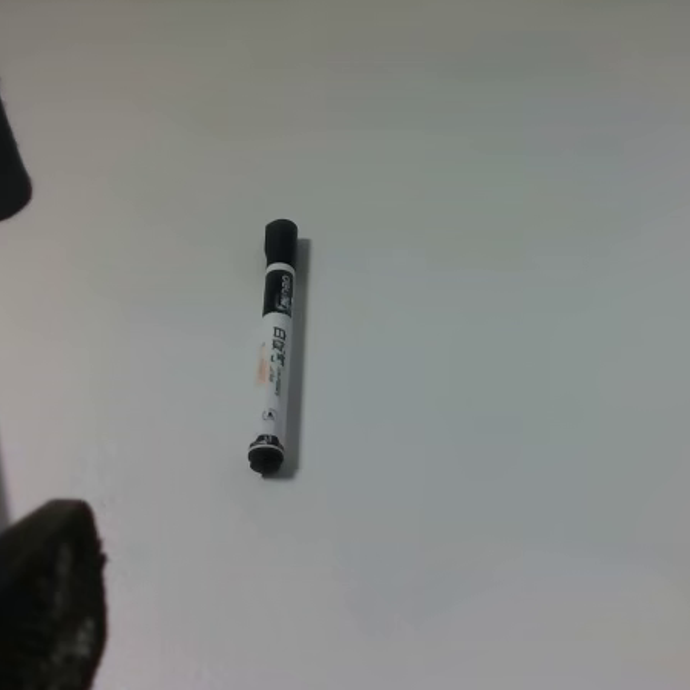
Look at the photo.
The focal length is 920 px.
<question>Is the pen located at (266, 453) less than 0.68 meters from where the fingers end? Return a boolean.</question>
<answer>True</answer>
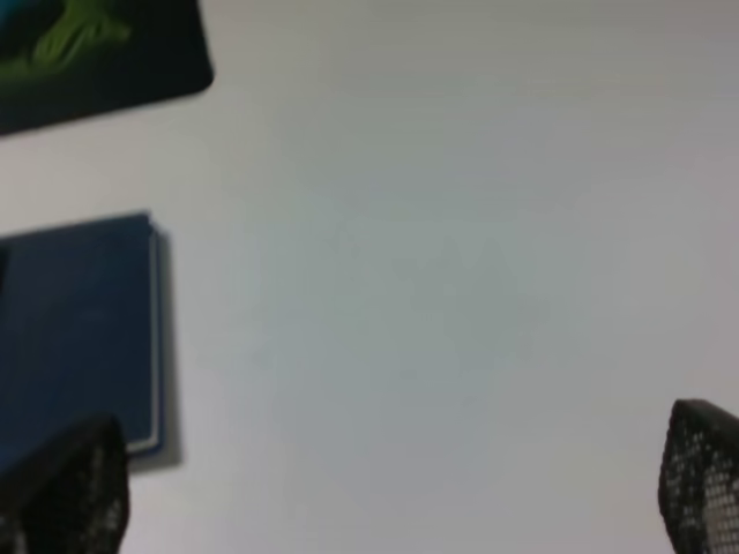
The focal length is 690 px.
<question>Is the notebook located at (81, 329) less than 0.1 meters from where the fingers end? Return a boolean.</question>
<answer>False</answer>
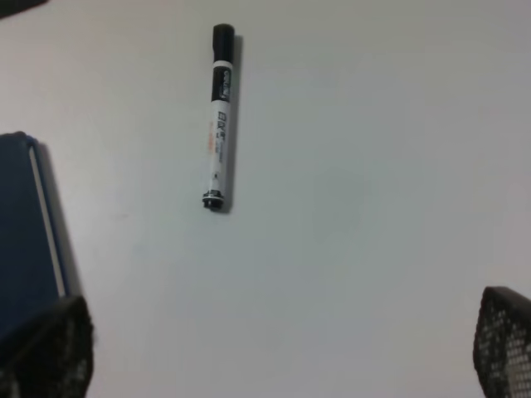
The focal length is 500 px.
<question>Is the pen located at (224, 32) less than 0.2 meters from where the fingers end? Return a boolean.</question>
<answer>False</answer>
